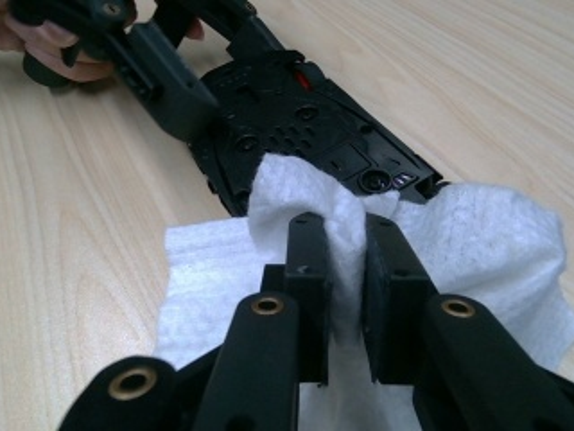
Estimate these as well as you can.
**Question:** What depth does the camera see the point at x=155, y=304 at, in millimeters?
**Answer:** 149 millimeters

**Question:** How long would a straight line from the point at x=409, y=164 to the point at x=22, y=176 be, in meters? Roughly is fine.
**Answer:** 0.18 meters

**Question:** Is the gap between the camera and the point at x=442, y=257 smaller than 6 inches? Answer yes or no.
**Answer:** Yes

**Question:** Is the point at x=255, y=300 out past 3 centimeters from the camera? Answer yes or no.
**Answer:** Yes

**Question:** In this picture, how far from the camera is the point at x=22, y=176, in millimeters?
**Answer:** 197 millimeters

